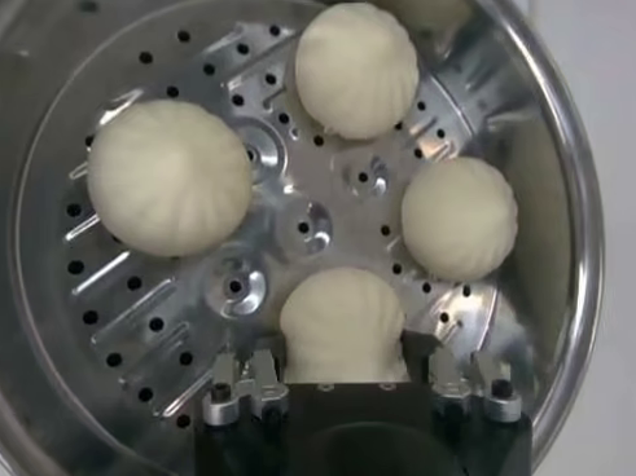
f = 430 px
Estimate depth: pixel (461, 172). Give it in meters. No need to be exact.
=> 0.24 m
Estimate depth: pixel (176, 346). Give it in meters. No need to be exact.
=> 0.22 m
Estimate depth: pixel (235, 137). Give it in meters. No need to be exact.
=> 0.21 m
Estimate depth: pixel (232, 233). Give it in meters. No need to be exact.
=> 0.24 m
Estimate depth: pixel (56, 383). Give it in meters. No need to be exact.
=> 0.19 m
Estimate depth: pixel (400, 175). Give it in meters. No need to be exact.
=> 0.27 m
